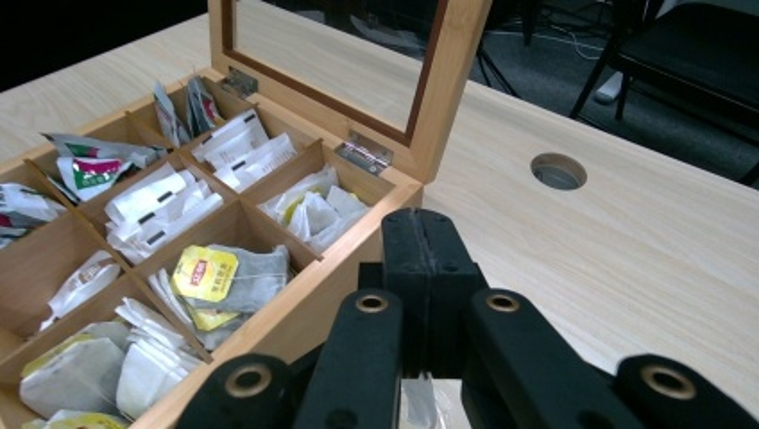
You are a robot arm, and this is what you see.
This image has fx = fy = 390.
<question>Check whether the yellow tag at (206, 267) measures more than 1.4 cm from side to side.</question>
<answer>Yes</answer>
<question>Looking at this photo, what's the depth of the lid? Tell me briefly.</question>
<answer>25.0 cm.</answer>
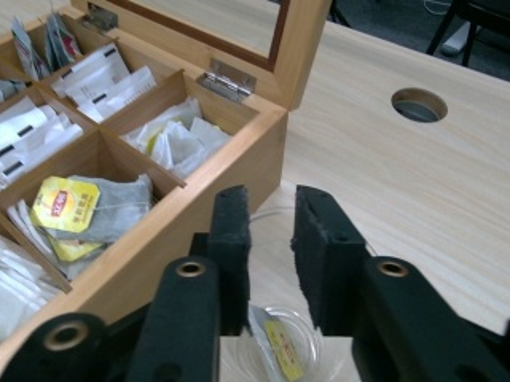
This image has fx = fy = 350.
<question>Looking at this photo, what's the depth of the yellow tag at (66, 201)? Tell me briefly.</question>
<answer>18.6 cm.</answer>
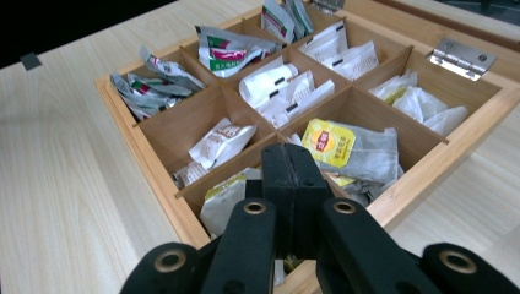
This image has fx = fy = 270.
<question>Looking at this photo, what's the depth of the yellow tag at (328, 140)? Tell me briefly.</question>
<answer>17.6 cm.</answer>
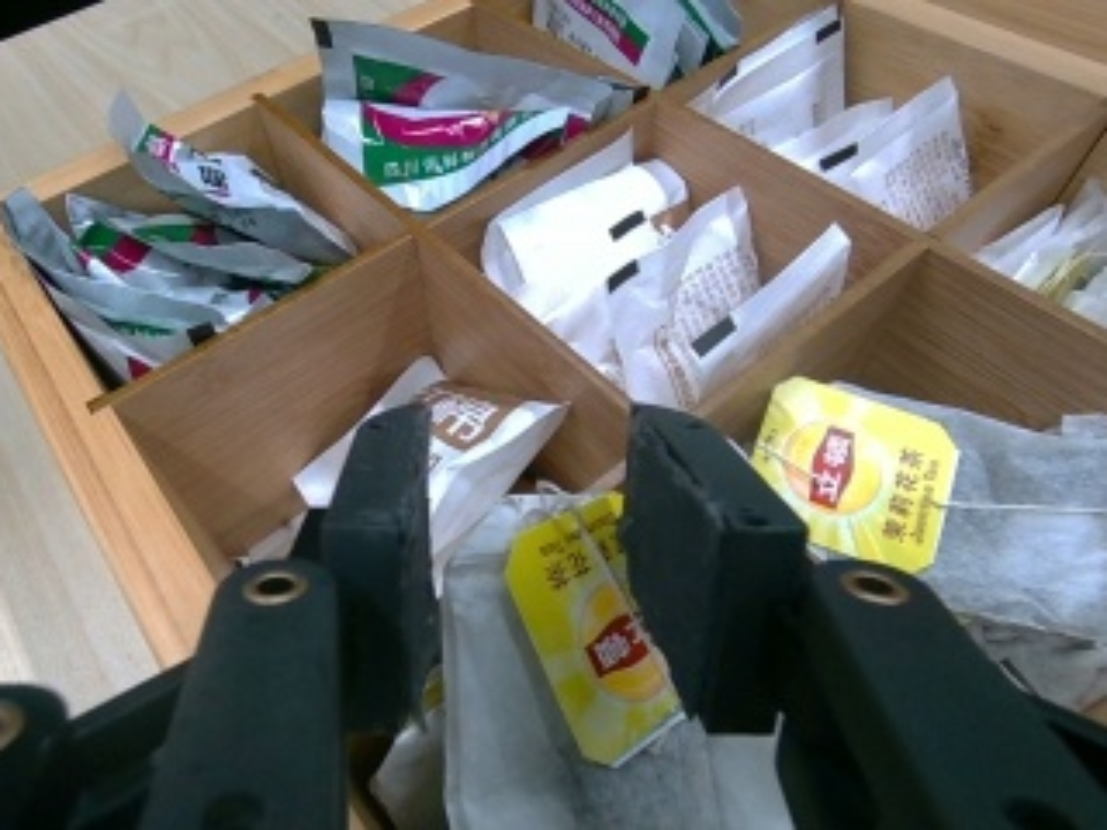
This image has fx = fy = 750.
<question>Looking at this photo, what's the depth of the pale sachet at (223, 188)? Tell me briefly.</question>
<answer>16.6 cm.</answer>
